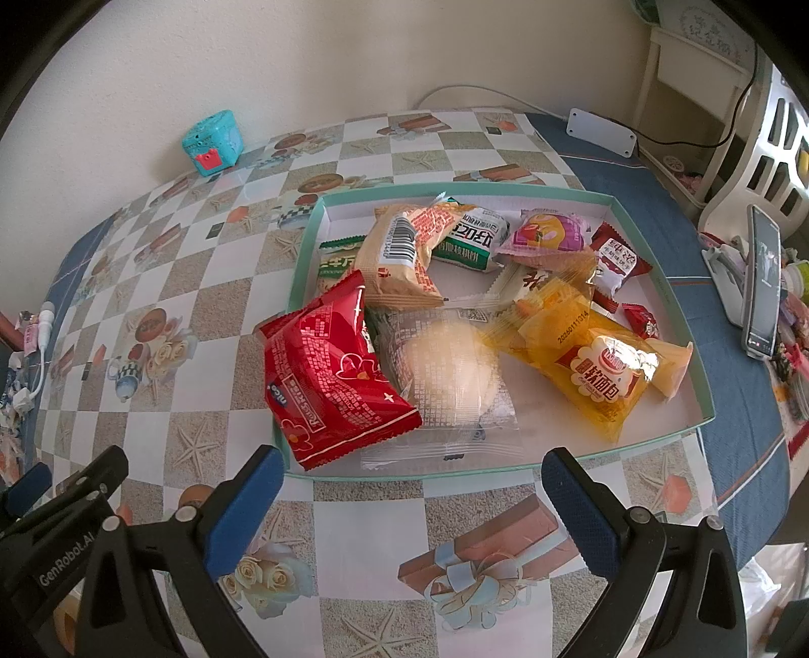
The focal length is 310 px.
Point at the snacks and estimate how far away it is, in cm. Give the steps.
Position in the image: (339, 370)
Edges: (301, 309), (359, 448)
Span in the image = sqrt((359 - 301)**2 + (448 - 309)**2) = 151 px
Actual span ~ 7.1 cm
Distance from the camera = focal length * actual span / span in the image = 310 * 7.1 / 151 = 14.6 cm
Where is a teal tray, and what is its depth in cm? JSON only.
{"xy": [658, 269], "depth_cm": 19.7}
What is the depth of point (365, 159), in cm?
32.4
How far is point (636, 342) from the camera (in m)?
0.136
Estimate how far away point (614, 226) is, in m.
0.246
